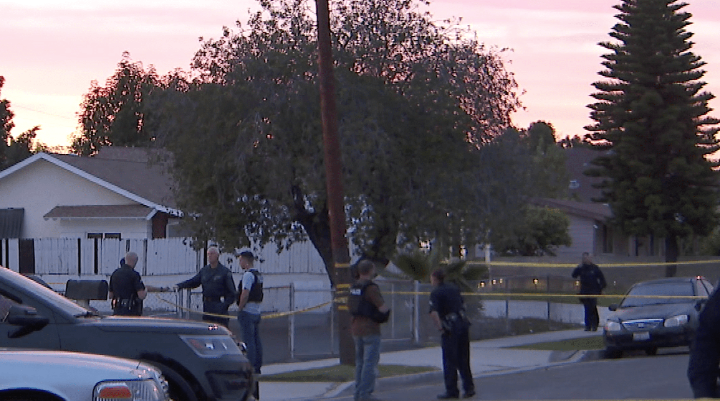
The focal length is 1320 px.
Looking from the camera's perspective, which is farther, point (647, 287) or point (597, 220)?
point (597, 220)

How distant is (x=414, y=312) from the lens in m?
25.9

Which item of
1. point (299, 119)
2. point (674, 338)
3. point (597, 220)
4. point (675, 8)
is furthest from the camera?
point (597, 220)

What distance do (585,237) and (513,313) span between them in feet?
133

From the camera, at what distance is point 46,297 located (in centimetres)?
1074

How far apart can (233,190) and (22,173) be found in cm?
1327

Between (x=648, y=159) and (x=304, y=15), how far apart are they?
3026 centimetres

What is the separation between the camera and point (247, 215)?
30.9 m

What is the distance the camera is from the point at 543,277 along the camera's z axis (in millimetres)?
33976

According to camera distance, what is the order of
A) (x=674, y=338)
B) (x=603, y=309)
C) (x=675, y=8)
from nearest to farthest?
(x=674, y=338) < (x=603, y=309) < (x=675, y=8)

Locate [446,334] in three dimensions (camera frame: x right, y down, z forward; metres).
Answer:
(1.05, 1.62, 16.04)

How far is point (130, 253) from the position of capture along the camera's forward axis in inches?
721

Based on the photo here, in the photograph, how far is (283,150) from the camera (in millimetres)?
29419

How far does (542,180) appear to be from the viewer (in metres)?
37.5

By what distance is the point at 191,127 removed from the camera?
3054cm

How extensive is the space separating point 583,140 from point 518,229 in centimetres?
2917

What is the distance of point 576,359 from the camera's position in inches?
942

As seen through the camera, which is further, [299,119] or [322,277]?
[322,277]

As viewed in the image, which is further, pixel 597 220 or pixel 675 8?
pixel 597 220

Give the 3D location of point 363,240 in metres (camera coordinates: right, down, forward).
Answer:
(0.07, 0.96, 31.80)

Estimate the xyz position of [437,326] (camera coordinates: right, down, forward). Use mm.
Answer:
(944, 1542, 16144)

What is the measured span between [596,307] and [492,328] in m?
2.31

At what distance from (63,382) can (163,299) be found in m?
15.1
